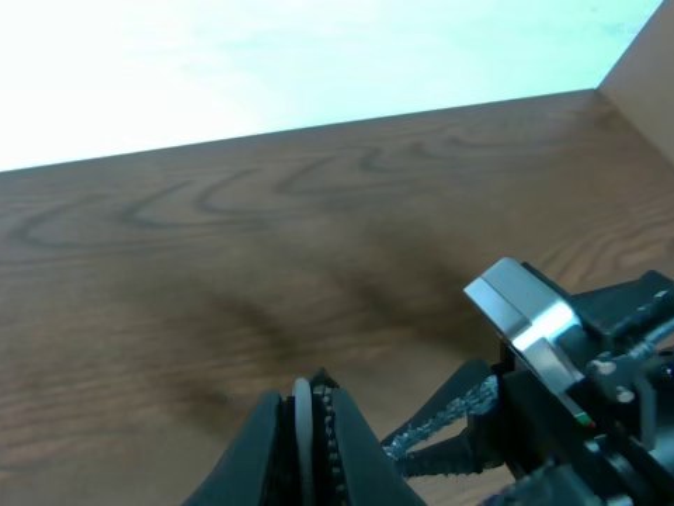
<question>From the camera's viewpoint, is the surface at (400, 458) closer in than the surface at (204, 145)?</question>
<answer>yes</answer>
